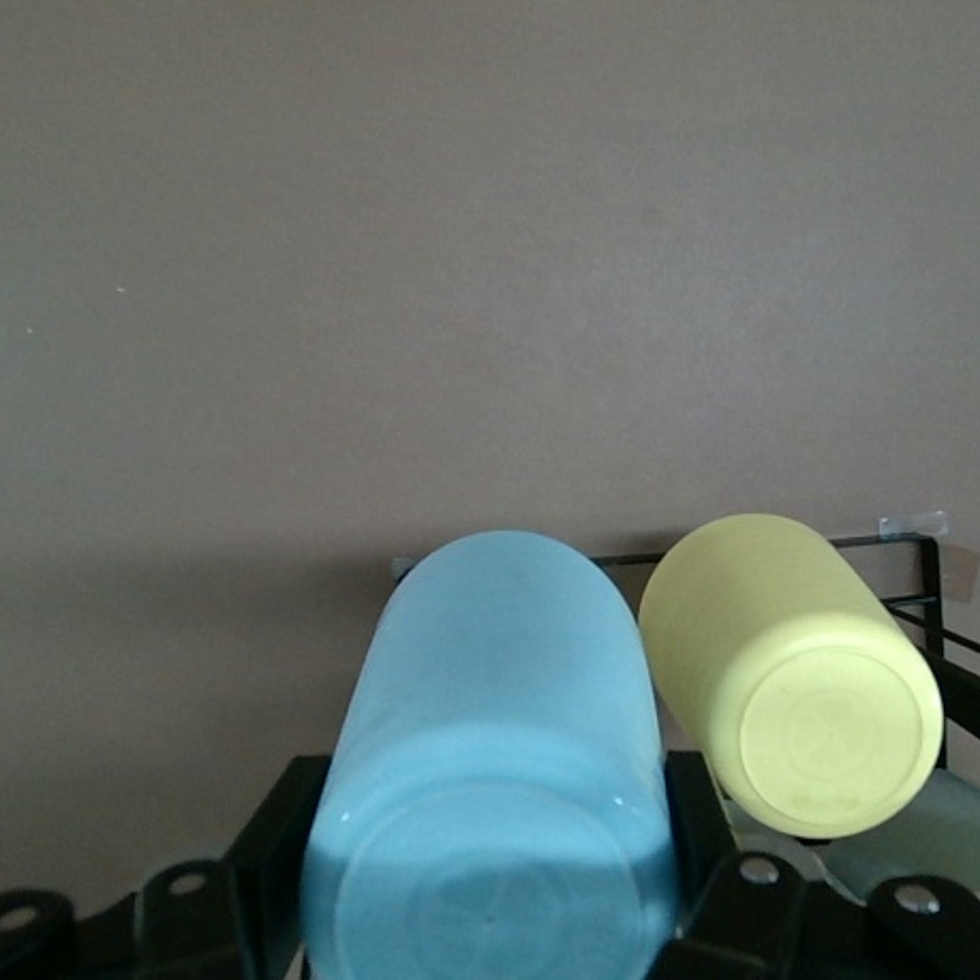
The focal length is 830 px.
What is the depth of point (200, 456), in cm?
34.4
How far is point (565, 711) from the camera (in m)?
0.131
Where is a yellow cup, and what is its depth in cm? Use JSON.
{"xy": [786, 668], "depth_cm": 19.5}
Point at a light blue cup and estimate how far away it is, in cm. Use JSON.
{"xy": [491, 839], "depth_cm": 11.6}
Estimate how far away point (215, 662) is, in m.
0.349
